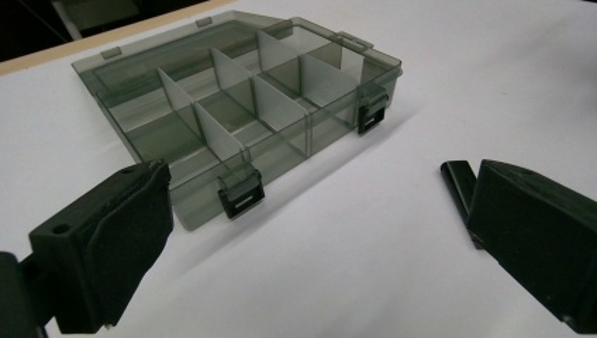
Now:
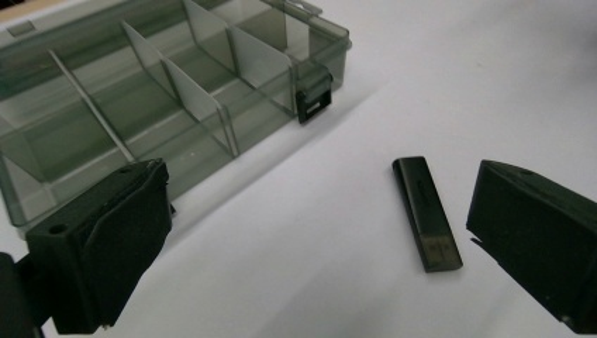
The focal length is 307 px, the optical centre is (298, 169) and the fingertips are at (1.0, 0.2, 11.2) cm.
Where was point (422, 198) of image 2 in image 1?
[470, 192]
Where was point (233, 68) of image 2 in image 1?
[297, 89]
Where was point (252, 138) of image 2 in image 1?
[320, 144]
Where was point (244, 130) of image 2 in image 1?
[315, 136]
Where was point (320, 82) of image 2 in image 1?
[379, 100]
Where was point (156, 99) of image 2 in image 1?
[232, 111]
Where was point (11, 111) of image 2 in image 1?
[116, 115]
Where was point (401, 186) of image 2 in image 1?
[451, 183]
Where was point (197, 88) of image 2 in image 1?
[284, 97]
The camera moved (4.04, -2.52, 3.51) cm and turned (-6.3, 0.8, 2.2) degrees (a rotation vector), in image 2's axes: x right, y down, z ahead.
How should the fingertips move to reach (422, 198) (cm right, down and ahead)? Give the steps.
Same point in image 1: (470, 192)
Lens distortion: small
Corrected for the turn = (470, 192) rotated by (6.3, -0.8, -2.2) degrees = (464, 152)
Parallax in y = 152 - 198 = -46 px
Pixels from centre = 152 - 169 = -17 px
Depth = (focal length * move down - pixels from centre * move ahead) / parallax = (307 * (-2.52) - (-17) * 3.51) / (-46) = (-773.64 - (-59.67)) / (-46) = -713.97 / (-46) = 15.5 cm
Right of the camera = (x - centre x) * depth / focal length = (422 - 298) * 15.5 / 307 = 6.3 cm
Down from the camera = (y - centre y) * depth / focal length = (198 - 169) * 15.5 / 307 = 1.5 cm
From the fingertips = (right, down, depth) - fingertips = (6.3, 1.5, 15.5) - (1.0, 0.2, 11.2) = (5.3, 1.3, 4.3) cm
Between the fingers? no
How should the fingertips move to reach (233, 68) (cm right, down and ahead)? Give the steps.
Same point in image 1: (297, 89)
Lens distortion: small
Corrected for the turn = (297, 89) rotated by (6.3, -0.8, -2.2) degrees = (289, 52)
Parallax in x = 289 - 233 = 56 px
Pixels from centre = 289 - 298 = -9 px
Depth = (focal length * move right - pixels from centre * move ahead) / parallax = (307 * 4.04 - (-9) * 3.51) / 56 = (1240.28 - (-31.59)) / 56 = 1271.87 / 56 = 22.7 cm
Right of the camera = (x - centre x) * depth / focal length = (233 - 298) * 22.7 / 307 = -4.8 cm
Down from the camera = (y - centre y) * depth / focal length = (68 - 169) * 22.7 / 307 = -7.5 cm
From the fingertips = (right, down, depth) - fingertips = (-4.8, -7.5, 22.7) - (1.0, 0.2, 11.2) = (-5.8, -7.7, 11.5) cm
Between the fingers? no
